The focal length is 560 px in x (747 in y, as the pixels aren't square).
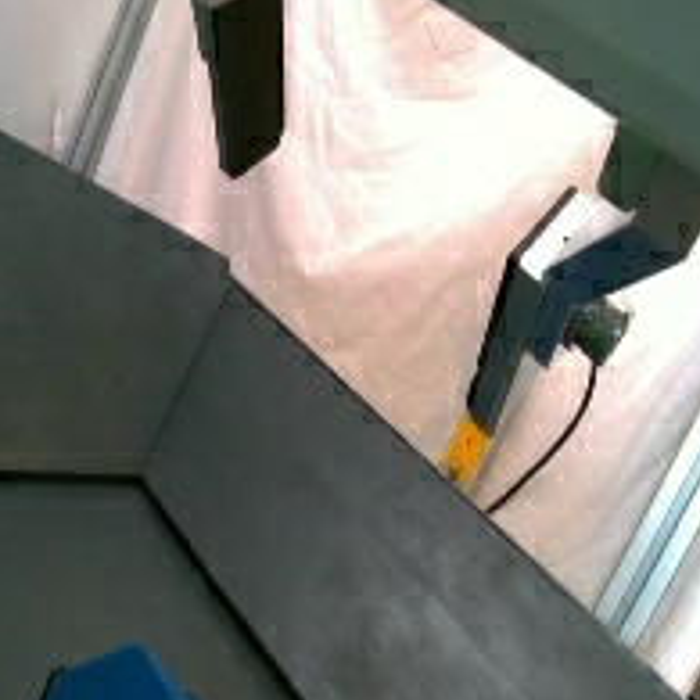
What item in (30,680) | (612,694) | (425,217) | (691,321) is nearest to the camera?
(30,680)

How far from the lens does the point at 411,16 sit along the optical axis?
715 mm

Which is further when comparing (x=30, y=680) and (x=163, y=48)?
(x=163, y=48)

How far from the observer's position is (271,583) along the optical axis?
1.497ft

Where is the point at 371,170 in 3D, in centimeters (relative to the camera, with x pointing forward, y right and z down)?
(70.0, 2.6, -16.6)

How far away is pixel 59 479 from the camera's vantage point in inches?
17.45

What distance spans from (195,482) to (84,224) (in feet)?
0.66

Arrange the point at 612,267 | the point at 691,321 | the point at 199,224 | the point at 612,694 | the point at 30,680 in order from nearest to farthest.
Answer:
the point at 612,267 < the point at 30,680 < the point at 612,694 < the point at 691,321 < the point at 199,224

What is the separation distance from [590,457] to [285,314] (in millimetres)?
370

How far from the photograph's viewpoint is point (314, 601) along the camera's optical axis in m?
0.45

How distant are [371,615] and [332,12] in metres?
0.59

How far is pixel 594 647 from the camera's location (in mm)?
440

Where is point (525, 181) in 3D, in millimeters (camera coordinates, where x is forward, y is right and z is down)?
(605, 185, -133)

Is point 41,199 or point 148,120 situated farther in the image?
point 148,120

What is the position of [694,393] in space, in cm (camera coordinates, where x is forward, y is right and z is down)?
(52.5, 31.5, 3.0)

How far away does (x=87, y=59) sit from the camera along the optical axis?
3.143 ft

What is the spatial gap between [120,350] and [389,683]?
12.55 inches

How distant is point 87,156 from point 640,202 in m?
1.00

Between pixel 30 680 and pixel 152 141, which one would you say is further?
pixel 152 141

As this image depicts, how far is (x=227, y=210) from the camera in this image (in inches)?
31.20

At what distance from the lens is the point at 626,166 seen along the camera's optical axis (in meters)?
0.10

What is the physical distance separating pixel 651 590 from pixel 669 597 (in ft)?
0.05

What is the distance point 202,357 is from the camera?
59.2 cm
